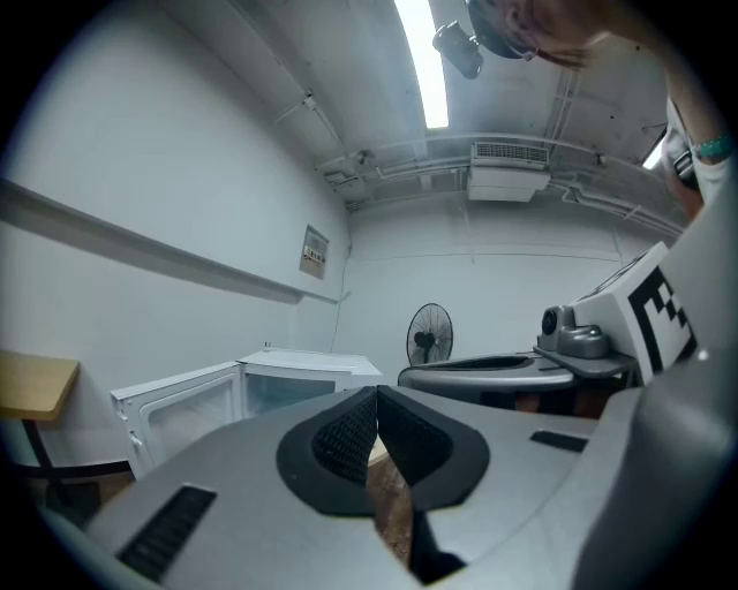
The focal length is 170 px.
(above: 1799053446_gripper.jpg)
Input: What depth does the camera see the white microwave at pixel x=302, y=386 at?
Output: The white microwave at pixel x=302, y=386 sits about 0.70 metres away.
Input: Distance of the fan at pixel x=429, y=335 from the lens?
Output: Roughly 1.75 metres from the viewpoint.
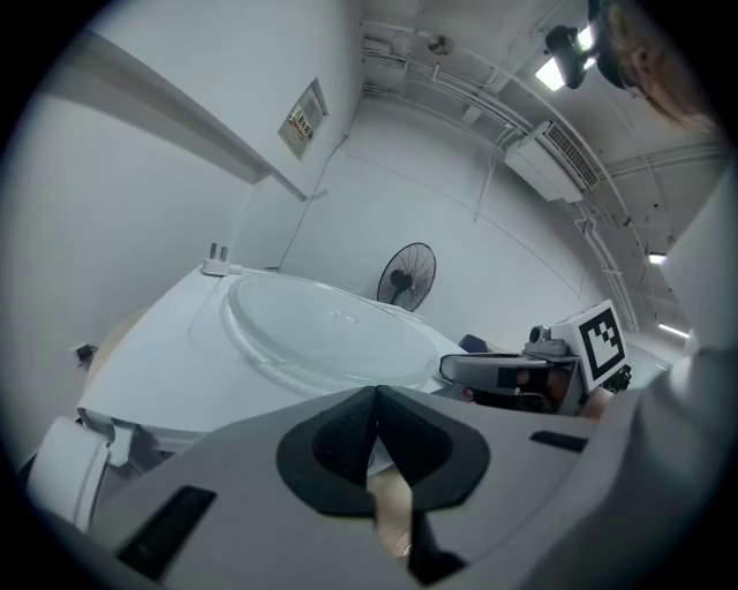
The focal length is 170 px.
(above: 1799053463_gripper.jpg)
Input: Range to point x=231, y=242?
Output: 1.04 metres or so.
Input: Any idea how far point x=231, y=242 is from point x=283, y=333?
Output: About 1.38 metres apart.
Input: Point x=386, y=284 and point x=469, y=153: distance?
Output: About 1.87 metres apart.
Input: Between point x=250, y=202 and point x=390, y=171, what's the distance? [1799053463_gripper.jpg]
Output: ~1.39 metres
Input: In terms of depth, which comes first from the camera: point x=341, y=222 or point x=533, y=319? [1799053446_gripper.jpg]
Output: Going with point x=533, y=319.
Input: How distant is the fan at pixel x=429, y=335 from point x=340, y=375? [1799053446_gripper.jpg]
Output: My estimate is 1.45 metres.
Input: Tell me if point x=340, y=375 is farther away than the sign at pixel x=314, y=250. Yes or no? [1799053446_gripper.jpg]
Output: No.
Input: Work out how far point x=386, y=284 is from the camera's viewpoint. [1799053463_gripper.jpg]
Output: The depth is 1.67 metres.
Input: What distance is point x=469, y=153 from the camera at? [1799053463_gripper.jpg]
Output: 1.54 metres, roughly.
